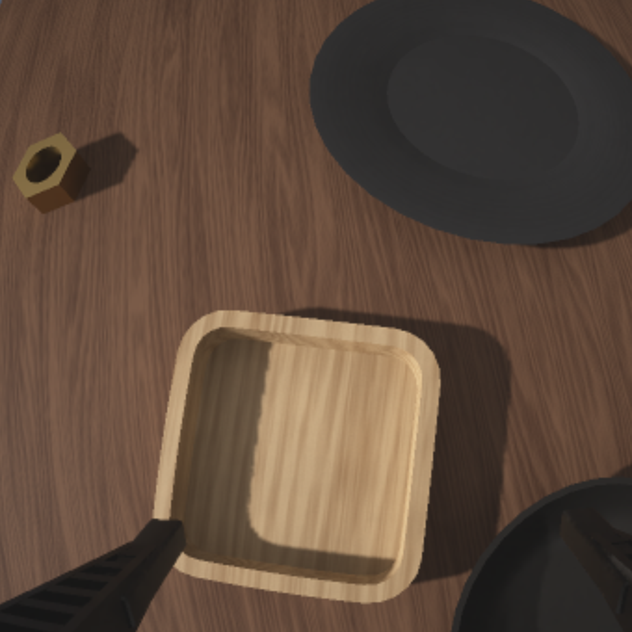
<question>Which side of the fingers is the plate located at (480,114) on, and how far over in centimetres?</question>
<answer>Right: 6.2 centimeters.</answer>
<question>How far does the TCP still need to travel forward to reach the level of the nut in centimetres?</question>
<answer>16.4 centimeters.</answer>
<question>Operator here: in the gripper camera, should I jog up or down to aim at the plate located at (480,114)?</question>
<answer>Up.</answer>
